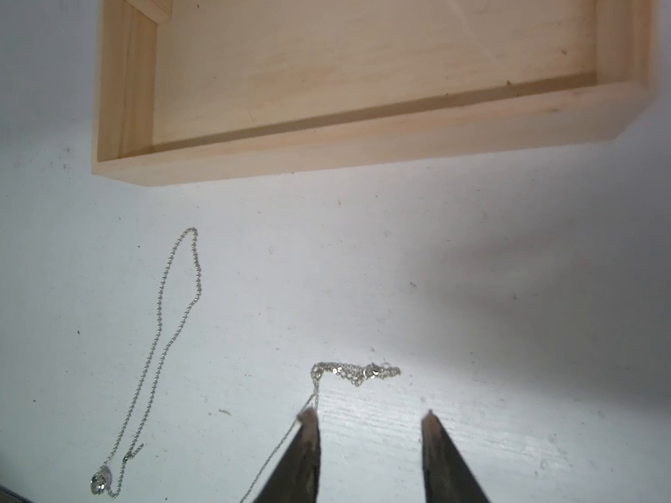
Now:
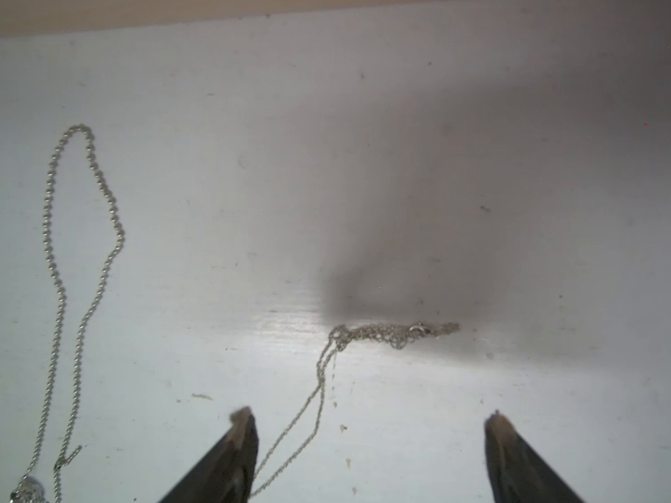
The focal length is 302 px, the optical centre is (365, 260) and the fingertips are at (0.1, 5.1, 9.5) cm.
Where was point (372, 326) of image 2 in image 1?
[340, 365]
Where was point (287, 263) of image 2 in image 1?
[289, 315]
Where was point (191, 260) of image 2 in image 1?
[234, 310]
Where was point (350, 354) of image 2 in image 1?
[324, 387]
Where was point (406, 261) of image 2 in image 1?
[362, 318]
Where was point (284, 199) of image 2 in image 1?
[291, 273]
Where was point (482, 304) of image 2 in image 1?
[414, 355]
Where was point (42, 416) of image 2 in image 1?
[126, 416]
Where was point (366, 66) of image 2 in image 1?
[341, 198]
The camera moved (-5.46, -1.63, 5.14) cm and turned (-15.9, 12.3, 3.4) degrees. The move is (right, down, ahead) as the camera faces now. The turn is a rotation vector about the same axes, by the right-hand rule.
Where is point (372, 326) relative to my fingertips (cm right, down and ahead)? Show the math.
In image 1: (340, 365)
Lens distortion: small
Corrected for the turn = (340, 365) rotated by (15.9, -12.3, -3.4) degrees = (279, 282)
Disparity in x = 279 − 372 = -93 px
Pixels from centre = 279 − 365 = -86 px
Depth = (focal length × move right − pixels from centre × move ahead) / disparity = (302 × (-5.46) − (-86) × 5.14) / (-93) = (-1648.92 − (-442.04)) / (-93) = -1206.88 / (-93) = 13.0 cm
Right of the camera = (x − centre x) × depth / focal length = (372 − 365) × 13.0 / 302 = 0.3 cm
Down from the camera = (y − centre y) × depth / focal length = (326 − 260) × 13.0 / 302 = 2.8 cm
From the fingertips = (right, down, depth) − fingertips = (0.3, 2.8, 13.0) − (0.1, 5.1, 9.5) = (0.2, -2.3, 3.5) cm
Is that point where the fingertips would close? no
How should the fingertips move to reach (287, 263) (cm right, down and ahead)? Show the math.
In image 1: (289, 315)
Lens distortion: small
Corrected for the turn = (289, 315) rotated by (15.9, -12.3, -3.4) degrees = (217, 238)
Disparity in x = 217 − 287 = -70 px
Pixels from centre = 217 − 365 = -148 px
Depth = (focal length × move right − pixels from centre × move ahead) / disparity = (302 × (-5.46) − (-148) × 5.14) / (-70) = (-1648.92 − (-760.72)) / (-70) = -888.2 / (-70) = 12.7 cm
Right of the camera = (x − centre x) × depth / focal length = (287 − 365) × 12.7 / 302 = -3.3 cm
Down from the camera = (y − centre y) × depth / focal length = (263 − 260) × 12.7 / 302 = 0.1 cm
From the fingertips = (right, down, depth) − fingertips = (-3.3, 0.1, 12.7) − (0.1, 5.1, 9.5) = (-3.4, -5.0, 3.2) cm
Is that point where the fingertips would close? no
